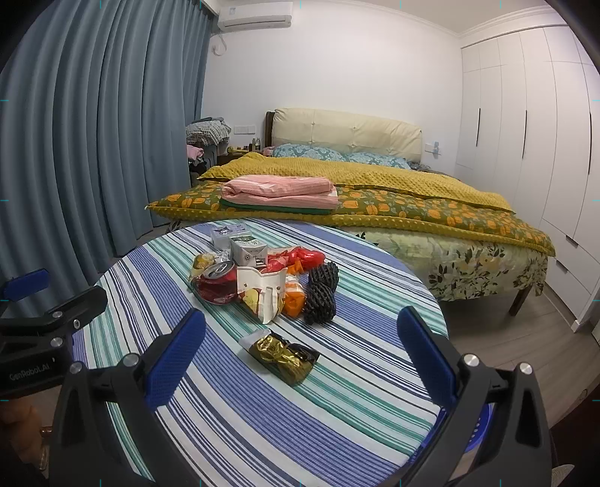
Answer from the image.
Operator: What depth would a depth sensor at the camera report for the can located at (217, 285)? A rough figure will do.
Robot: 33 cm
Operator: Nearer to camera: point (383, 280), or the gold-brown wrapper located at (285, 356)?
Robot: the gold-brown wrapper located at (285, 356)
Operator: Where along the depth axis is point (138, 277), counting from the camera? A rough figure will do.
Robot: 38 cm
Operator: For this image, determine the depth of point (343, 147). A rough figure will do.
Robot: 223 cm
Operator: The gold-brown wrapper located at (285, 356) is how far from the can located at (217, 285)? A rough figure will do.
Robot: 15 cm
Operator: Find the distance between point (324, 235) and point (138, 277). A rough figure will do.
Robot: 46 cm
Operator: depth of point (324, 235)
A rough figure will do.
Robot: 60 cm
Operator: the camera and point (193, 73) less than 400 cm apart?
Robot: yes
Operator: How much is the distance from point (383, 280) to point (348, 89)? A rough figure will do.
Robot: 251 cm
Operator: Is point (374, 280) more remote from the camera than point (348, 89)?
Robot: no
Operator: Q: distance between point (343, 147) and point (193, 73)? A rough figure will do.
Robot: 194 cm
